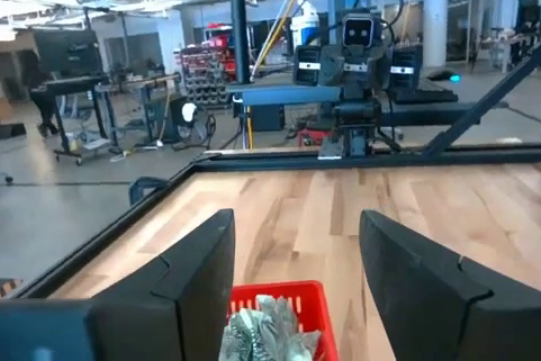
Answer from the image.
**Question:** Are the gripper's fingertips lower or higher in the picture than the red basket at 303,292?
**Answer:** higher

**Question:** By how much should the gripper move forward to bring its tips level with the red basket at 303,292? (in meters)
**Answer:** 0.13

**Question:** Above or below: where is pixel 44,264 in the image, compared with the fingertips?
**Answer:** below

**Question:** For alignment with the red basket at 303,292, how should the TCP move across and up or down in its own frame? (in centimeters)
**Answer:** right 2; down 14

